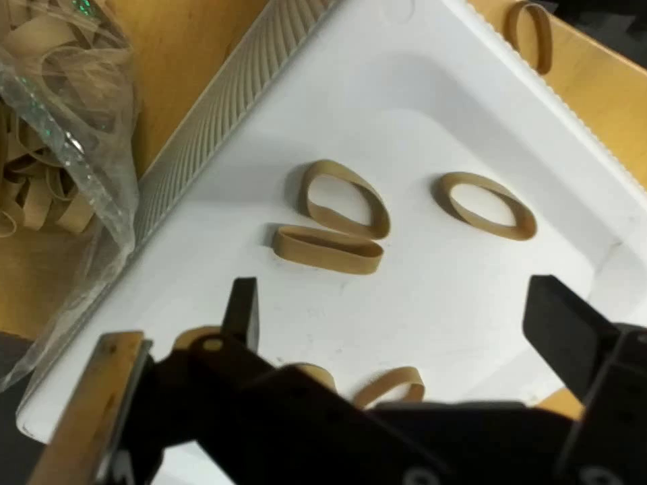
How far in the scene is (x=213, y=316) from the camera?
28.5 centimetres

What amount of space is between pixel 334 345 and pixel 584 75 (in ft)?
0.93

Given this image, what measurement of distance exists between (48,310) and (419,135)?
1.318 ft

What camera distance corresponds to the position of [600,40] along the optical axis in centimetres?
37.4

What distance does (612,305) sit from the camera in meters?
0.30

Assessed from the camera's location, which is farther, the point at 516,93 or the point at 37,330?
the point at 37,330

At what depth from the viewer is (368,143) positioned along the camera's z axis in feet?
0.77

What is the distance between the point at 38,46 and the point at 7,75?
8.3cm

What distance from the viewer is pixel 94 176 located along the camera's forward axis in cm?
15.1

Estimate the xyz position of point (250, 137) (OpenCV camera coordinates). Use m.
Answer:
(-0.034, -0.049, 0.228)

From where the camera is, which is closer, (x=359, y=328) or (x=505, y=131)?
(x=505, y=131)

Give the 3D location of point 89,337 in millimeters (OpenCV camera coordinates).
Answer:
(-138, 56, 286)

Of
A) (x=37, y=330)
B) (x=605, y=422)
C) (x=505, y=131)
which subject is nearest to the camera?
(x=605, y=422)

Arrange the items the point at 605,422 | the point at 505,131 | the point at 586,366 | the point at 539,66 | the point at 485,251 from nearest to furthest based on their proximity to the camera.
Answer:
the point at 605,422 < the point at 586,366 < the point at 505,131 < the point at 485,251 < the point at 539,66

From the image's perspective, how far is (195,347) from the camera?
0.366ft

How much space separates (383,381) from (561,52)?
0.900 feet

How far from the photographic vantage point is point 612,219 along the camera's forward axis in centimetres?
26.5

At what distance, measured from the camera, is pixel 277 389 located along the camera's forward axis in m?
0.09

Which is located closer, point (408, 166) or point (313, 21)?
point (313, 21)

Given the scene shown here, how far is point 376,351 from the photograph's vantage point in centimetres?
31.0

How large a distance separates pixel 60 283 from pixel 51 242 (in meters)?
0.05

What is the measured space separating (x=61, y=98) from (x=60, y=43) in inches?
1.65

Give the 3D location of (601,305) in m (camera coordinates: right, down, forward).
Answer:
(0.165, 0.038, 0.301)
